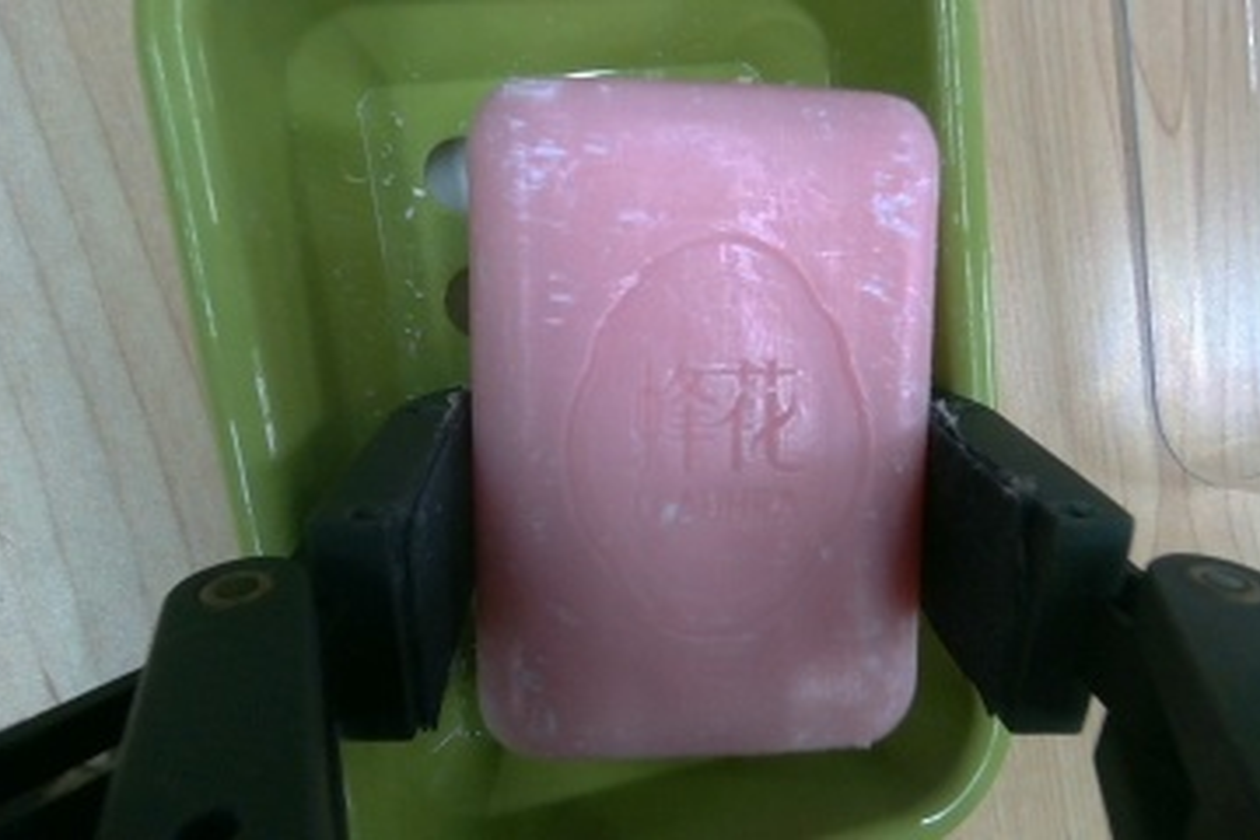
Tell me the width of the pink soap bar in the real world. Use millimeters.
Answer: about 43 mm
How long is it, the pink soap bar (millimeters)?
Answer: about 64 mm
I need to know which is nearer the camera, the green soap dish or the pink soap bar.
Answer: the pink soap bar
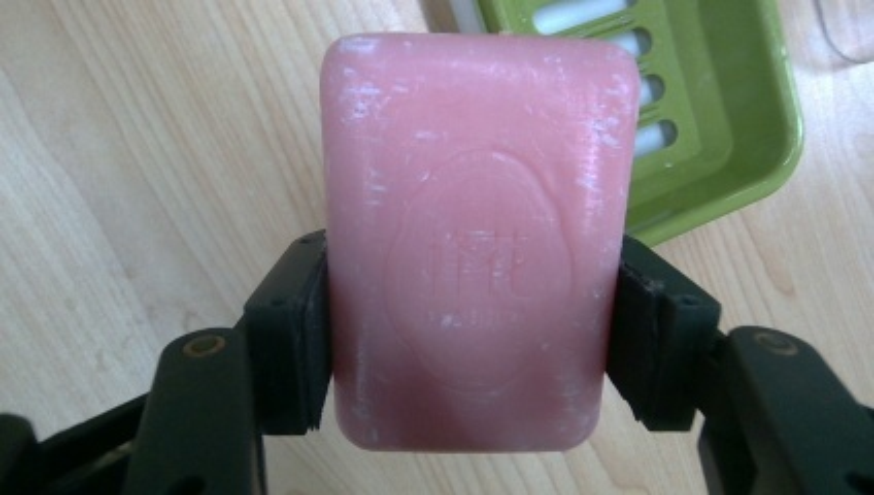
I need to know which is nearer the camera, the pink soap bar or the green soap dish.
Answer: the pink soap bar
